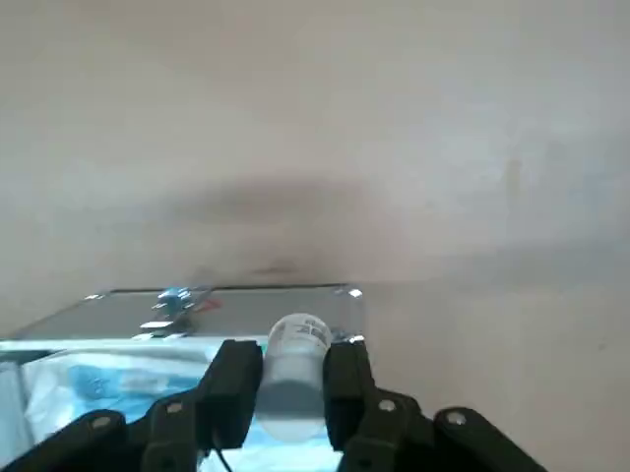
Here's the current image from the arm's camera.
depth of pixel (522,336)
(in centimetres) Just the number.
33.1

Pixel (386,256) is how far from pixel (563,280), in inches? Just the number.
5.9

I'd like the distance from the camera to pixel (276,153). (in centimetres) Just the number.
32.6

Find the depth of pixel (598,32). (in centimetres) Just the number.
29.1

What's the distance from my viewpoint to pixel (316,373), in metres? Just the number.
0.127

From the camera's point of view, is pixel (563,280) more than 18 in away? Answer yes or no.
No.

